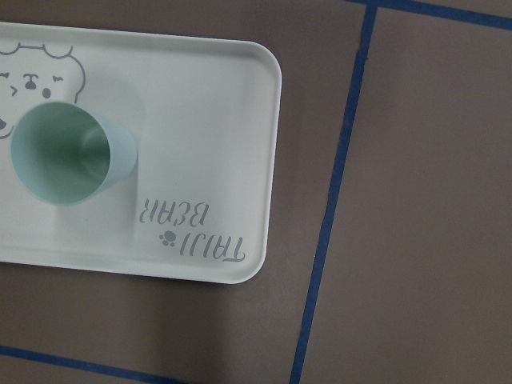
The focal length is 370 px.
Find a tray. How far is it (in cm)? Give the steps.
Location: (196, 99)
Edges: (123, 273), (142, 34)
Span in pixels = √((142 - 123)² + (273 - 34)²) = 240 px
Real span ≈ 22.5 cm
Depth = focal length · real span / span in pixels = 370 · 22.5 / 240 = 34.7 cm
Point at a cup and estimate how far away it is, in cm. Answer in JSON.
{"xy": [70, 152], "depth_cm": 33.4}
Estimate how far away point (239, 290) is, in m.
0.36
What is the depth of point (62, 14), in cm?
33.8
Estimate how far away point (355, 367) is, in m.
0.37
